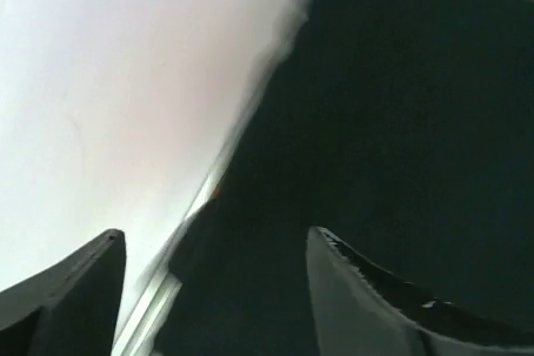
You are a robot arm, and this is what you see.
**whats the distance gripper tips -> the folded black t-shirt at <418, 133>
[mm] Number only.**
138

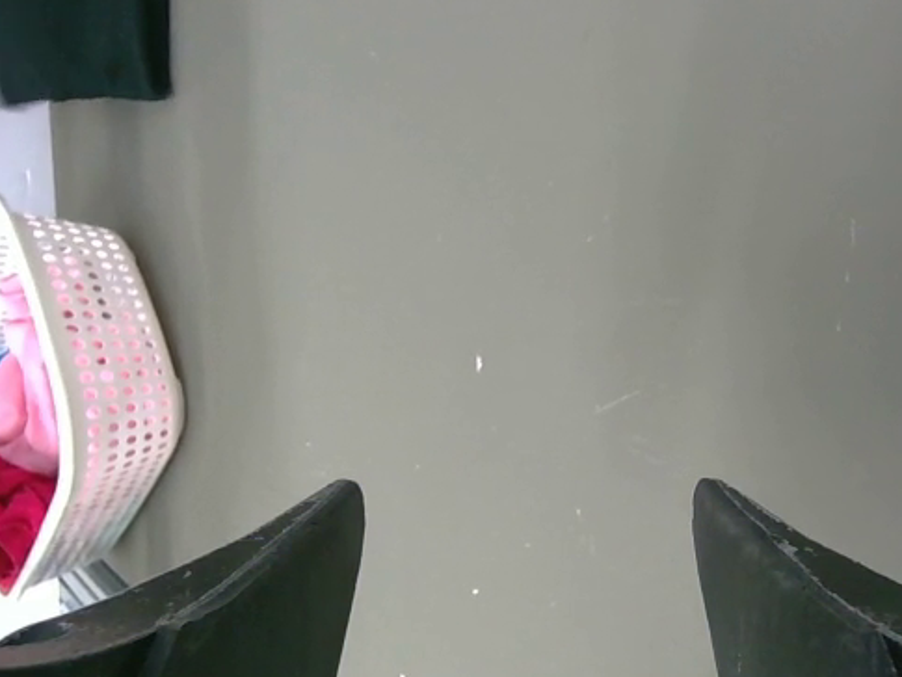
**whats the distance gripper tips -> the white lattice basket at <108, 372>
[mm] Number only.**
438

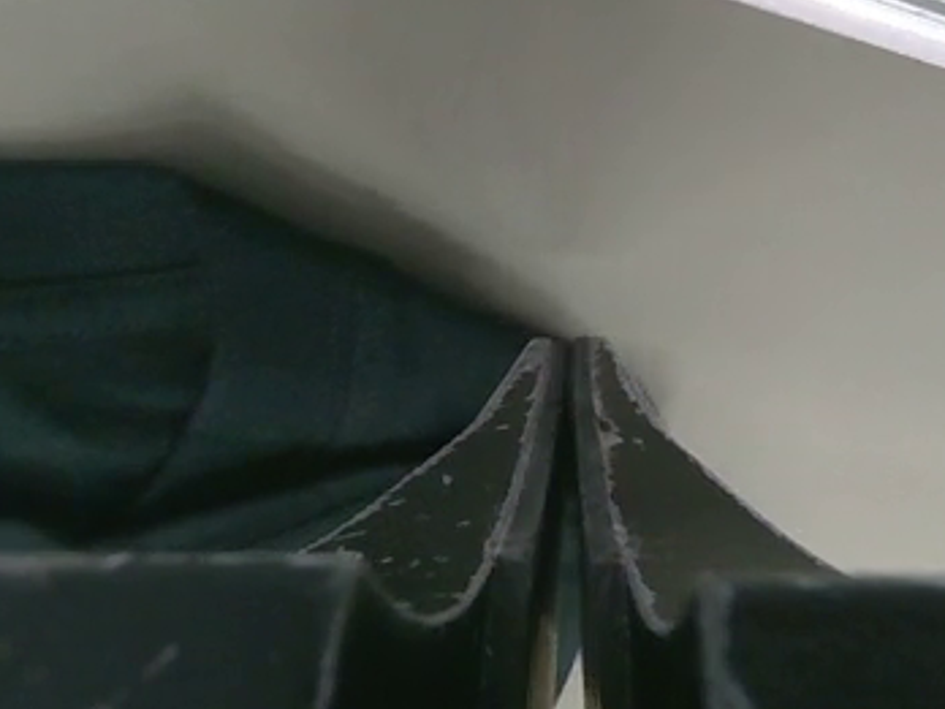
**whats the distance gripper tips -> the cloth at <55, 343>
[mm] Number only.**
81

